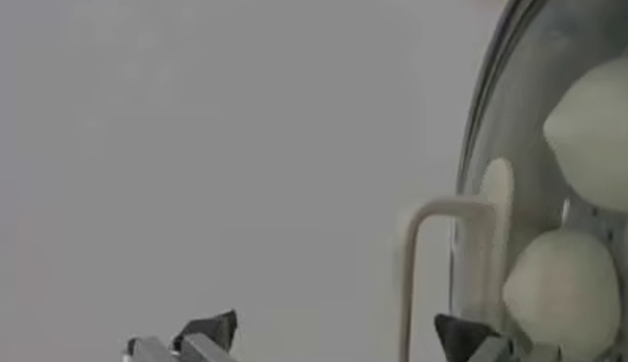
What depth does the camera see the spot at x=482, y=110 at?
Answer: Seen from the camera, the spot at x=482, y=110 lies at a depth of 306 mm.
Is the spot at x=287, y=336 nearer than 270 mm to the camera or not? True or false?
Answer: false
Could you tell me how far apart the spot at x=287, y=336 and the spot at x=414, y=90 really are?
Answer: The segment joining the spot at x=287, y=336 and the spot at x=414, y=90 has a length of 272 mm.
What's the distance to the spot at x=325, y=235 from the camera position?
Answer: The distance between the lens and the spot at x=325, y=235 is 507 mm.
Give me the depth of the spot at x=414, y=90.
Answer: The spot at x=414, y=90 lies at roughly 519 mm from the camera.
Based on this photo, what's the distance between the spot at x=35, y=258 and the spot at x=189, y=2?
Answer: The spot at x=35, y=258 and the spot at x=189, y=2 are 291 mm apart.
